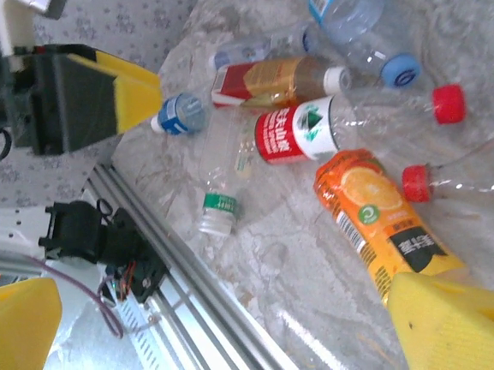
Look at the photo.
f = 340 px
Question: moving the blue-capped bottle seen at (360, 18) right: does that increase its distance from the gripper?
[A] No
[B] Yes
Answer: [B]

Question: As seen in the picture, which way should the gripper move horizontally to close the gap between itself and the white cap seen at (336, 80)?
[A] right
[B] left
Answer: [A]

Question: is the white cap seen at (336, 80) down or up from the blue-capped bottle in the frame
[A] up
[B] down
Answer: [B]

